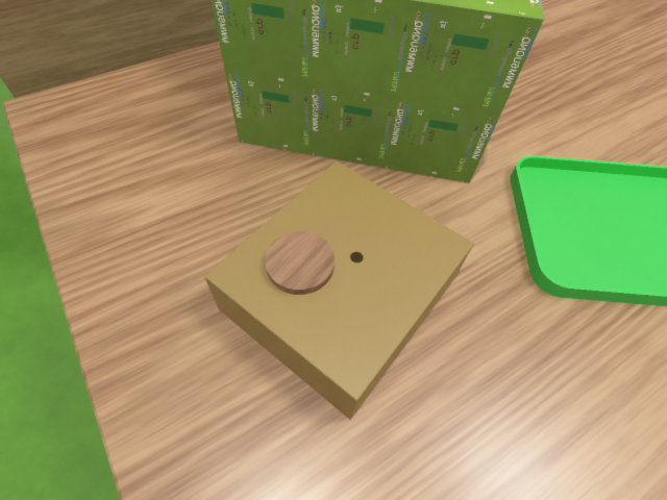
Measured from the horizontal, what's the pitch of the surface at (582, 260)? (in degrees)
0
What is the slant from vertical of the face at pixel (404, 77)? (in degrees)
0
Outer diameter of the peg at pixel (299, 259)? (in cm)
4.6
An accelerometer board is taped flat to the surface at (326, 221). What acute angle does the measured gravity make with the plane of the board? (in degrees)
90
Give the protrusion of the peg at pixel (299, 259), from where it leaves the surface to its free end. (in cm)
0.7
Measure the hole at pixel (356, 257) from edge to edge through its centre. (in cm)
0.9
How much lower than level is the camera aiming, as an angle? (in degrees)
57
